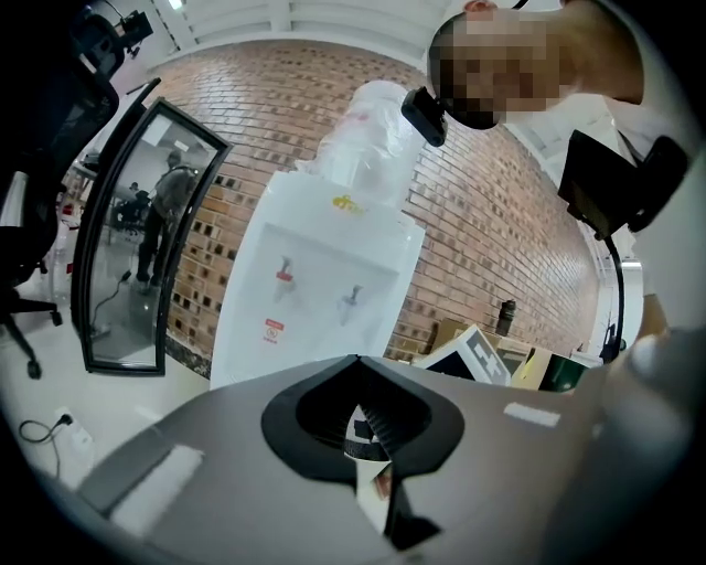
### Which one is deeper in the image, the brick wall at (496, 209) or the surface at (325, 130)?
The brick wall at (496, 209) lies farther out.

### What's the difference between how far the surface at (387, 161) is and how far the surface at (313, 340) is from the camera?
by 54 mm

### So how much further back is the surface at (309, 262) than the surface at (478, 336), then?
The surface at (309, 262) sits 127 mm further back.

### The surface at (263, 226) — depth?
It's about 237 mm away.

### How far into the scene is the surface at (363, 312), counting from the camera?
Roughly 270 mm.

